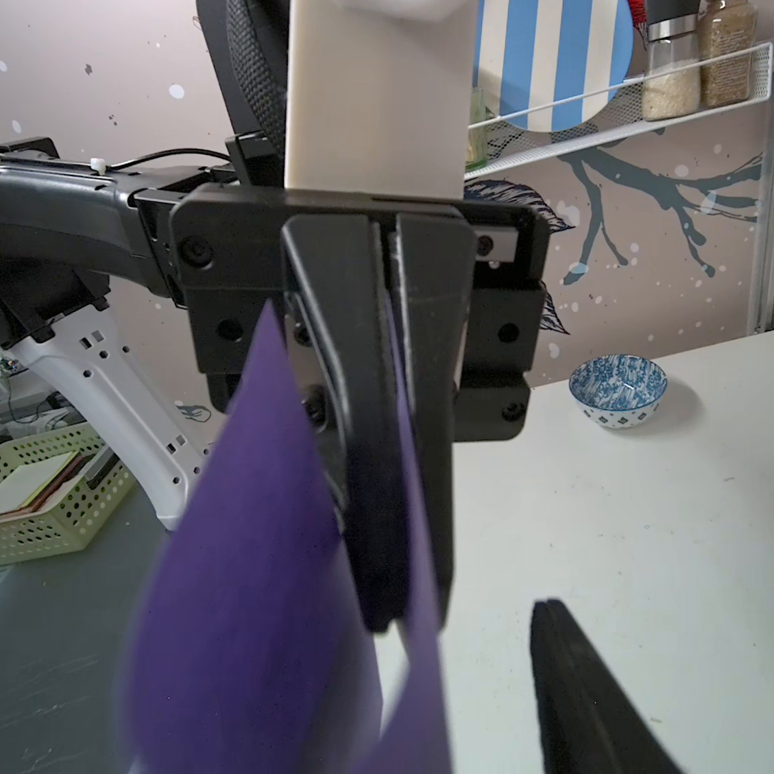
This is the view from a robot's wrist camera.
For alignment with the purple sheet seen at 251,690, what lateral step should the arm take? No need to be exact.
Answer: left 2 centimeters
